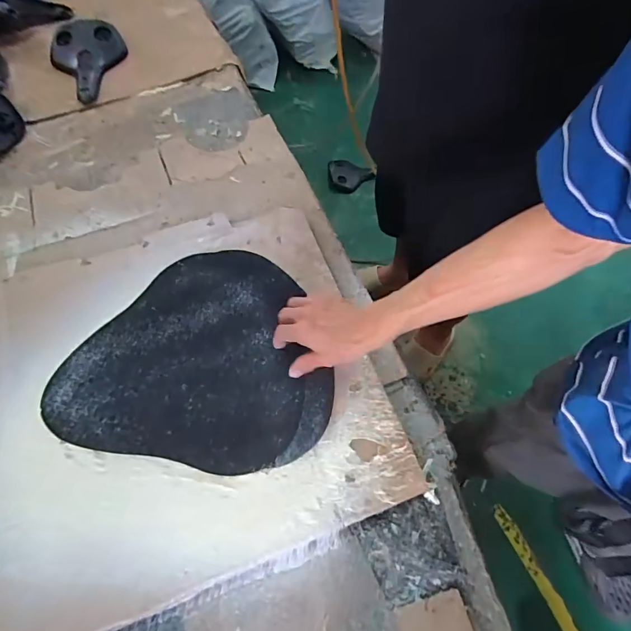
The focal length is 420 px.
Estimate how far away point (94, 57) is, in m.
1.026
